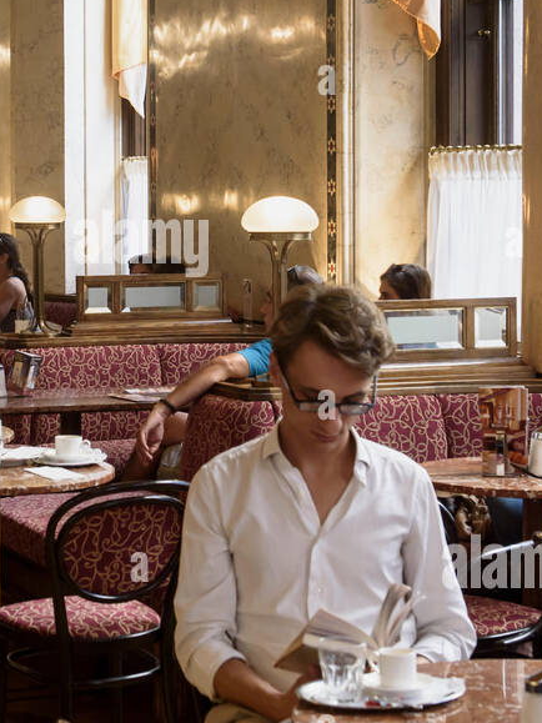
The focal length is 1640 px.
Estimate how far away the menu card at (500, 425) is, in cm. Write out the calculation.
Endpoints: (503, 386), (503, 474)
True size ~ 27.1 cm
Apparent size = 474 - 386 = 88 px
Depth = focal length * true size / apparent size = 1640 * 27.1 / 88 = 505.0 cm
